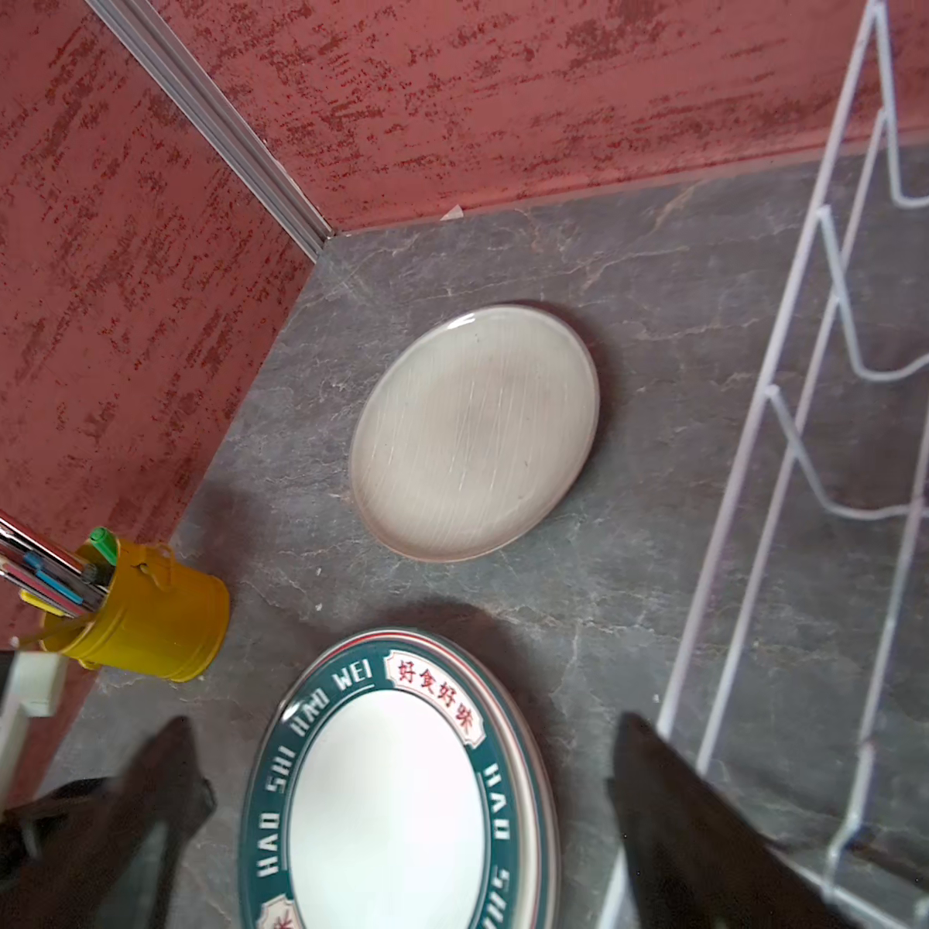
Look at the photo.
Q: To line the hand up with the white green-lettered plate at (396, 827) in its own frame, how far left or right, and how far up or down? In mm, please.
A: Move 1 mm to the left and 235 mm down.
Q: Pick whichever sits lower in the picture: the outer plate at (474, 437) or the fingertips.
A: In the picture, the fingertips appear lower than the outer plate at (474, 437).
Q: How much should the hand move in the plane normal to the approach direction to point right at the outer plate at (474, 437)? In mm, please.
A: The sideways and vertical offset from the gripper's axis to the outer plate at (474, 437) is 57 mm to the right and 79 mm down.
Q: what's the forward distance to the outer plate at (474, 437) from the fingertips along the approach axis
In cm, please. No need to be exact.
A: It's 30 cm.
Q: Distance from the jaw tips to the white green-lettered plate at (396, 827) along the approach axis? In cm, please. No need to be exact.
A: About 12 cm, forward only.
